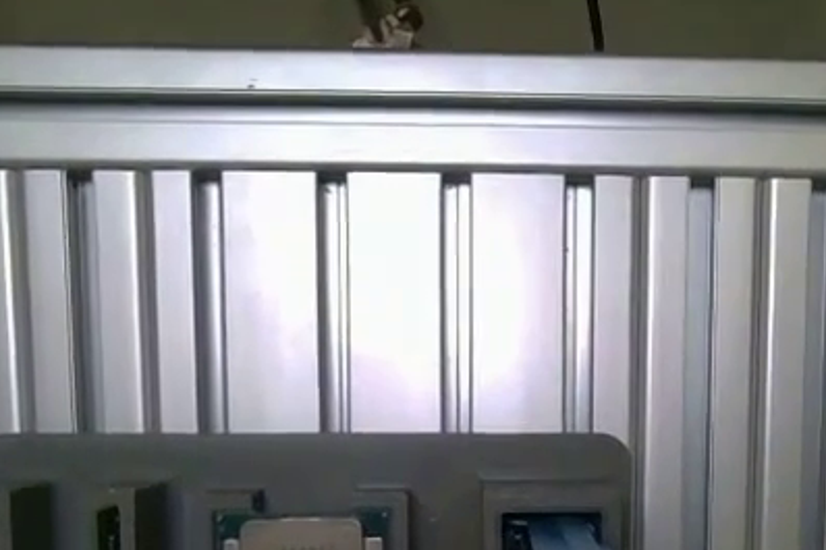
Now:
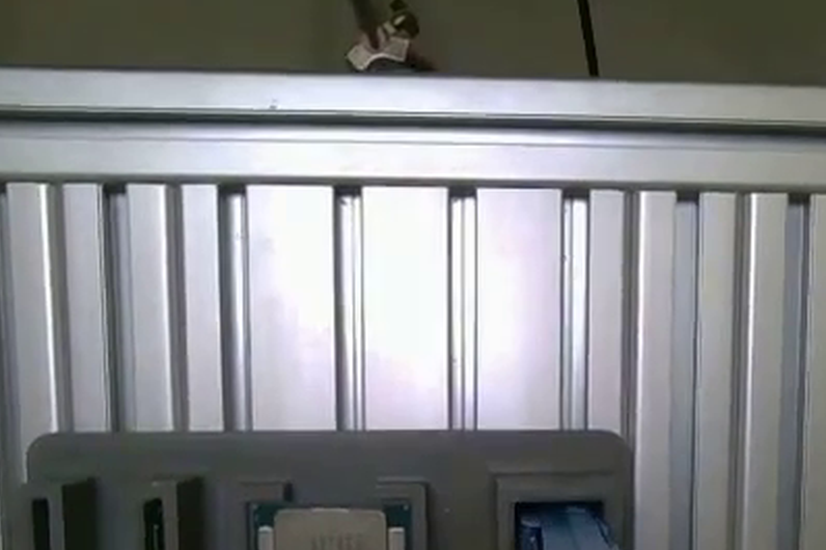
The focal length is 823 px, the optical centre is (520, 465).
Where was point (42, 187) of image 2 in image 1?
[2, 174]
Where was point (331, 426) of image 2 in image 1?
[314, 429]
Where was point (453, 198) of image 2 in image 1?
[447, 185]
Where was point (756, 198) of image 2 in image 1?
[776, 183]
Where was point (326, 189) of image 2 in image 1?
[309, 176]
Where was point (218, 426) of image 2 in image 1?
[193, 428]
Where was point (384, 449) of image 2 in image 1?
[365, 453]
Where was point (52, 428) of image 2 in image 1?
[13, 429]
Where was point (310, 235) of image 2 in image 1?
[291, 225]
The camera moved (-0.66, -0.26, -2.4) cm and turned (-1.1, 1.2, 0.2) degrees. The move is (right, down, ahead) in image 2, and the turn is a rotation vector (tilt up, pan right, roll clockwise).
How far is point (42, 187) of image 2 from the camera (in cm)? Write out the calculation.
In image 1: (2, 174)
Lens distortion: small
With the camera's turn undone = (2, 174) rotated by (1.1, -1.2, -0.2) degrees = (-27, 154)
Shift in x = -27 − 42 = -69 px
Pixels from centre = -27 − 520 = -547 px
Depth = (focal length × move right − pixels from centre × move ahead) ÷ shift = (823 × (-0.66) − (-547) × (-2.4)) ÷ (-69) = (-543.18 − 1312.8) ÷ (-69) = -1855.98 ÷ (-69) = 26.9 cm
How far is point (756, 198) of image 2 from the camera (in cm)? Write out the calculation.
In image 1: (776, 183)
Lens distortion: small
With the camera's turn undone = (776, 183) rotated by (1.1, -1.2, -0.2) degrees = (758, 166)
Shift in y = 166 − 198 = -32 px
Pixels from centre = 166 − 465 = -299 px
Depth = (focal length × move down − pixels from centre × move ahead) ÷ shift = (823 × (-0.26) − (-299) × (-2.4)) ÷ (-32) = (-213.98 − 717.6) ÷ (-32) = -931.58 ÷ (-32) = 29.1 cm
